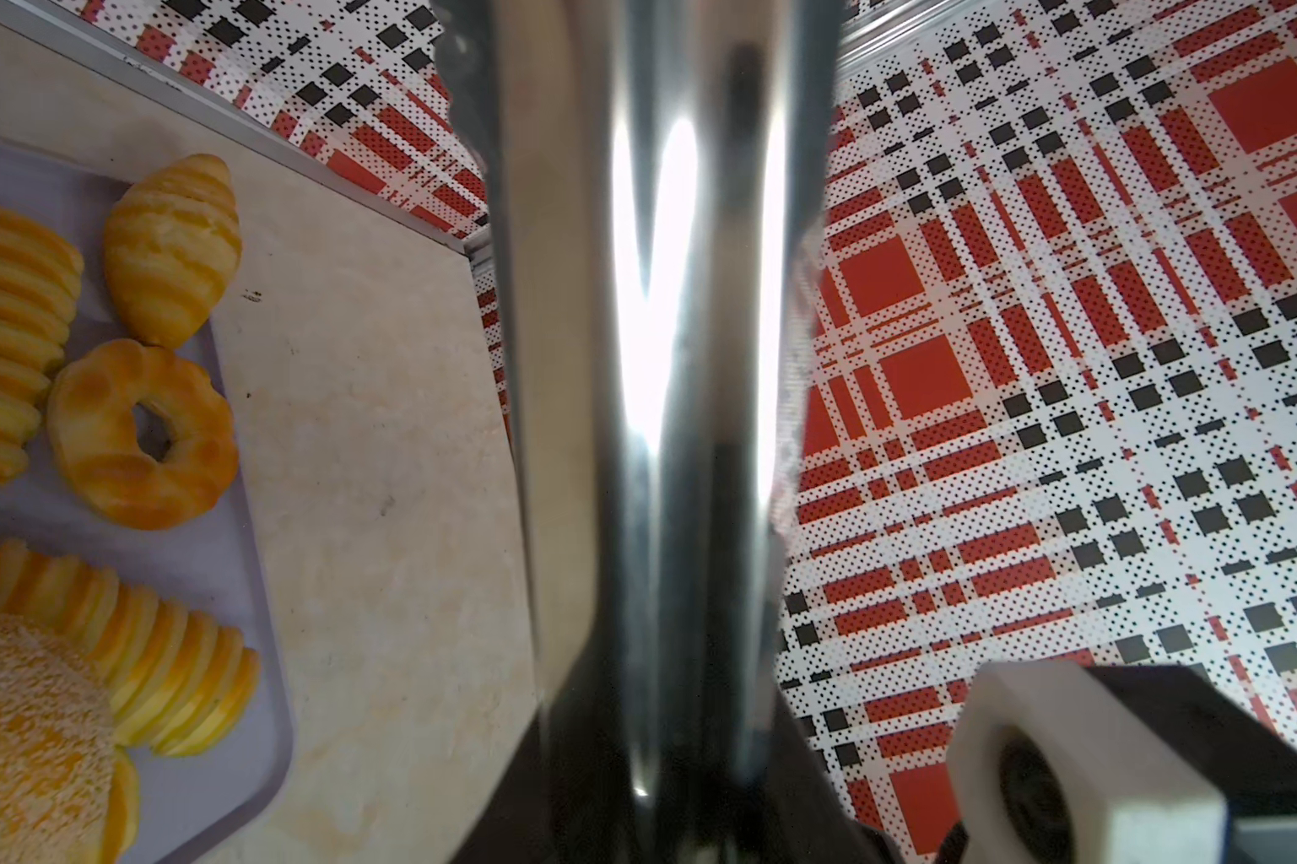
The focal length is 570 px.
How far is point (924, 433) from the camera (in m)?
0.600
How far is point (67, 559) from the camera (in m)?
0.267
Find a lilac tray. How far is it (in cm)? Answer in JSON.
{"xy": [202, 574], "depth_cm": 34.5}
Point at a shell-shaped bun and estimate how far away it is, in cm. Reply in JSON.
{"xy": [173, 246], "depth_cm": 35.1}
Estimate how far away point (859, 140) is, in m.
0.672
